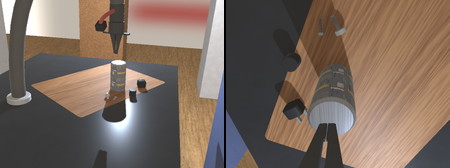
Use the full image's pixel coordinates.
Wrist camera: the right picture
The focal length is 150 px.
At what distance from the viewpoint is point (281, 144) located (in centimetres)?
41.4

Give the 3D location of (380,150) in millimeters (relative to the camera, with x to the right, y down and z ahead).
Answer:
(110, 168, 411)

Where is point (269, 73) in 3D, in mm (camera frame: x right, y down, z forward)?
(-138, -23, 318)

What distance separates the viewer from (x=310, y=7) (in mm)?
254

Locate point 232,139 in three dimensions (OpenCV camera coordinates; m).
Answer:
(-0.445, 0.230, 0.699)

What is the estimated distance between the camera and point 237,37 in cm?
28.4

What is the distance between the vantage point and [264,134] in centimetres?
39.9

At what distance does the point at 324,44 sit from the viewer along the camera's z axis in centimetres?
28.2

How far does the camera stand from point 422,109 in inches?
13.58

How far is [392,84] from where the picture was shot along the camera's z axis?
31.7 cm

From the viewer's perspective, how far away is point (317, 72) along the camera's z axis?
0.311 m

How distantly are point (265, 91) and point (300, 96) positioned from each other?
74 millimetres

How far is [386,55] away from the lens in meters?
0.288
